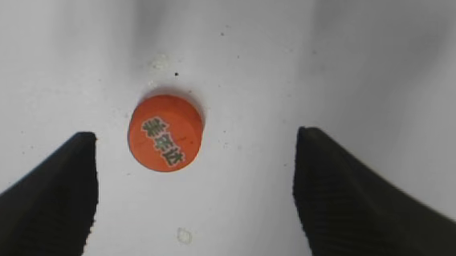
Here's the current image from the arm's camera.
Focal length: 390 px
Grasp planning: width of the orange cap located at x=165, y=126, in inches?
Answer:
Around 1.0 inches, I'd say.
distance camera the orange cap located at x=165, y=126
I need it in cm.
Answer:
Somewhere near 14.1 centimetres.
